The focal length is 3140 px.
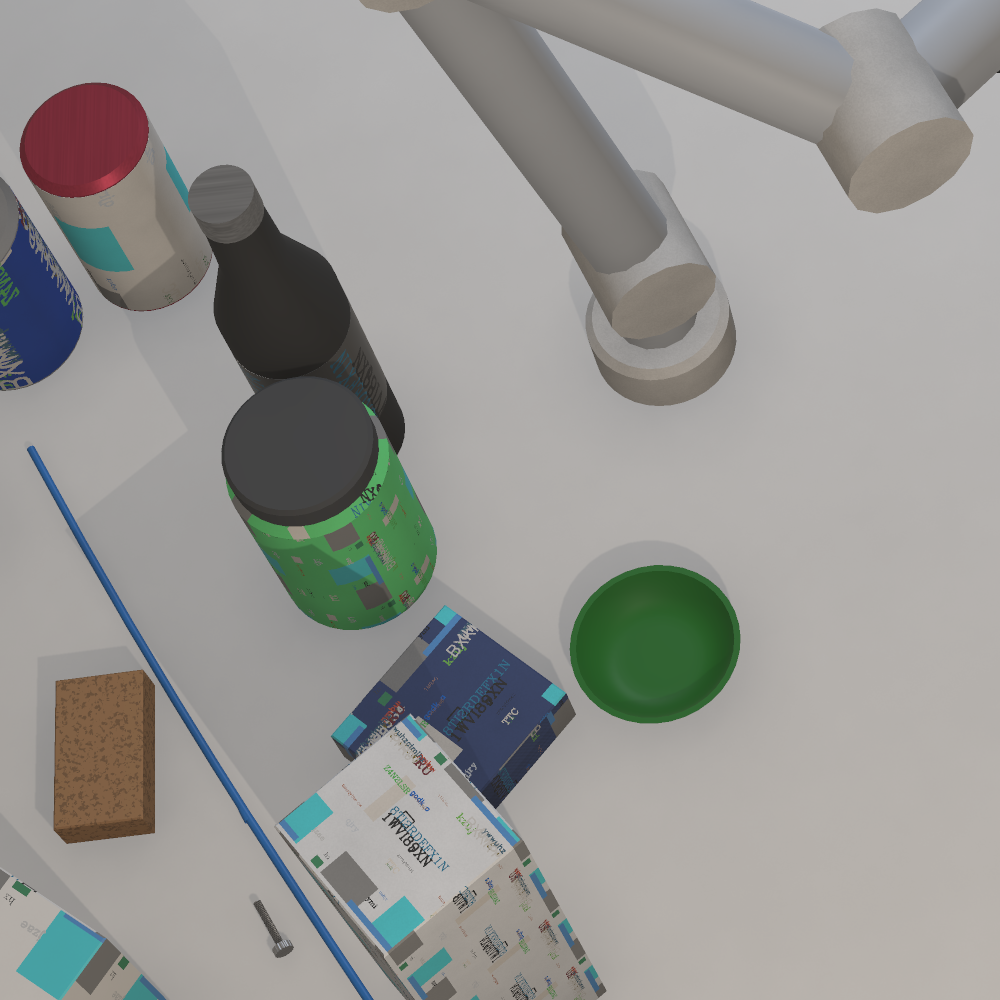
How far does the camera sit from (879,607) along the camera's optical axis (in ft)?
4.84

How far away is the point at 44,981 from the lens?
4.286 feet

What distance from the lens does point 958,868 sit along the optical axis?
55.58 inches

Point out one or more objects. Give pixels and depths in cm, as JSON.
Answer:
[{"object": "bottle", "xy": [283, 300], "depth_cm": 141.9}]

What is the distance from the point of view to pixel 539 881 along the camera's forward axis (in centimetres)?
128.2

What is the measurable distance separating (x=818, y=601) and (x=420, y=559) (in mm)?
191

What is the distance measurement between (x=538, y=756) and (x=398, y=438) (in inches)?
7.33

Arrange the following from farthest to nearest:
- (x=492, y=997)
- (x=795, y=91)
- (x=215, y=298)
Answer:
(x=215, y=298)
(x=492, y=997)
(x=795, y=91)

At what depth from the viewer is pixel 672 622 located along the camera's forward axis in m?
1.49

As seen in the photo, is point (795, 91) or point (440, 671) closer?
point (795, 91)

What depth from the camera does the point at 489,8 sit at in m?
1.21

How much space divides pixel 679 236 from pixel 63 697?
1.216ft

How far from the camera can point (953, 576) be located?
4.838ft

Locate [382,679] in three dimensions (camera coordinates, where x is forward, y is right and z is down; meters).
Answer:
(1.478, -0.055, 0.085)

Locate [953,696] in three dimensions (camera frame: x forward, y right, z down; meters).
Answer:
(1.448, 0.209, 0.091)

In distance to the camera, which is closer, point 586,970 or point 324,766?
point 586,970

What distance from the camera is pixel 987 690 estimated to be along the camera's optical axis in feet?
4.75

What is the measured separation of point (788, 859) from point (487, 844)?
232 millimetres
